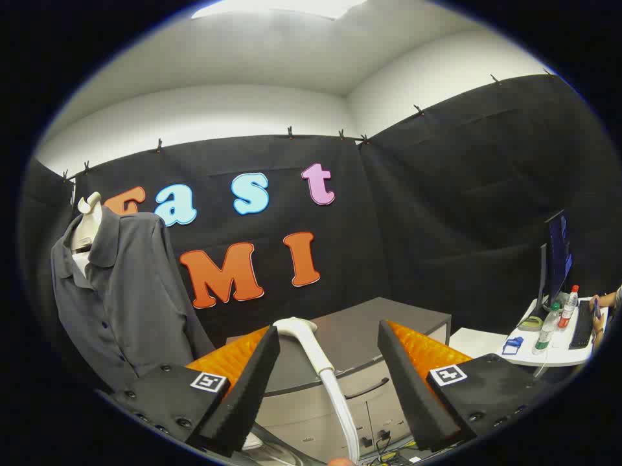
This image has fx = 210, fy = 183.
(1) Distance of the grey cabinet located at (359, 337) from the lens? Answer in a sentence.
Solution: The camera is separated from the grey cabinet located at (359, 337) by 15.9 inches.
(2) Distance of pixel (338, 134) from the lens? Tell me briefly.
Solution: The camera is separated from pixel (338, 134) by 57.2 inches.
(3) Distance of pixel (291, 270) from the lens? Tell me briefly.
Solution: The camera is separated from pixel (291, 270) by 44.0 inches.
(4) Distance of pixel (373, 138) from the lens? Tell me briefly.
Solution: The camera is separated from pixel (373, 138) by 54.2 inches.
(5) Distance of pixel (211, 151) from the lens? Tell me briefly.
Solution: The camera is separated from pixel (211, 151) by 41.2 inches.
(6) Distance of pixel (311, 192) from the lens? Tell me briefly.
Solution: The camera is separated from pixel (311, 192) by 48.9 inches.
